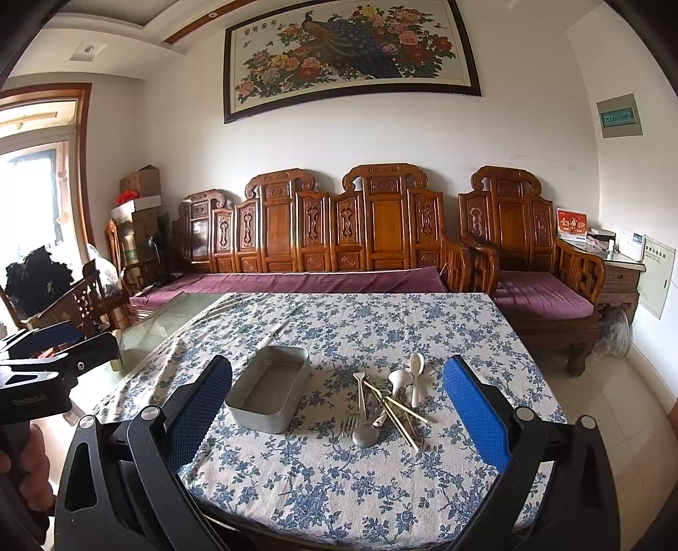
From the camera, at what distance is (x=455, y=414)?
1.345 feet

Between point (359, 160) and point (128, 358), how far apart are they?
1.600m

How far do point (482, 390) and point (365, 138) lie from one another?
5.574 ft

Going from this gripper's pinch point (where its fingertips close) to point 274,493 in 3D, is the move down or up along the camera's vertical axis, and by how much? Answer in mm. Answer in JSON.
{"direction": "down", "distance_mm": 275}

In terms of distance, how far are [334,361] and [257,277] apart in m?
1.186

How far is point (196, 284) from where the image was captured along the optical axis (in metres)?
1.619

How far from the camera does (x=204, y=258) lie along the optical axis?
1.877m

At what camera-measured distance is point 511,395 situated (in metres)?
0.416

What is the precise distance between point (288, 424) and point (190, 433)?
16.10 inches

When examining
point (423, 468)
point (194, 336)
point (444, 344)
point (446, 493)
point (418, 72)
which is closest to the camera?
point (446, 493)

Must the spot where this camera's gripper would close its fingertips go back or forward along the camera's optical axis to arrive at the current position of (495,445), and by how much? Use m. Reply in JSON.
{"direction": "back", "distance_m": 0.067}

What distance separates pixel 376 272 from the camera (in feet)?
4.994

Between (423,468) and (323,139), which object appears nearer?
(423,468)

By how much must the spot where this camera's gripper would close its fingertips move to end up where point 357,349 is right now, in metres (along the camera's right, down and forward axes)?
(0.049, 0.124, 0.524)

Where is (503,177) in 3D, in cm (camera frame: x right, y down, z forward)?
(104.3, -68.3, 129.5)

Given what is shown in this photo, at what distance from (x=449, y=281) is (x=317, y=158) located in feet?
3.702

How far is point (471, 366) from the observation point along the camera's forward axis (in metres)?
0.526

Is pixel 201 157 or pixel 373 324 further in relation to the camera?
pixel 201 157

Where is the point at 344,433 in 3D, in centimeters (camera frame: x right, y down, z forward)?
(1.2, 25.8, 40.6)

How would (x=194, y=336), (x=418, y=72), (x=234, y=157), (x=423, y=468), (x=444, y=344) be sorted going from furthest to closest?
(x=234, y=157) → (x=418, y=72) → (x=194, y=336) → (x=444, y=344) → (x=423, y=468)

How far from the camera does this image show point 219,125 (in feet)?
5.252

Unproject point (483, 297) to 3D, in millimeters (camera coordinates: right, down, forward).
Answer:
(531, 41, 848)

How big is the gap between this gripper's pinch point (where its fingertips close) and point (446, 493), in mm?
337

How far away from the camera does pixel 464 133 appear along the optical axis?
1306 millimetres

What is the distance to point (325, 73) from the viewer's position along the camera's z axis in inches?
51.85

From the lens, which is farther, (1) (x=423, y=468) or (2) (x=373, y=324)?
(2) (x=373, y=324)

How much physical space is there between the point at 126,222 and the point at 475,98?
9.035 feet
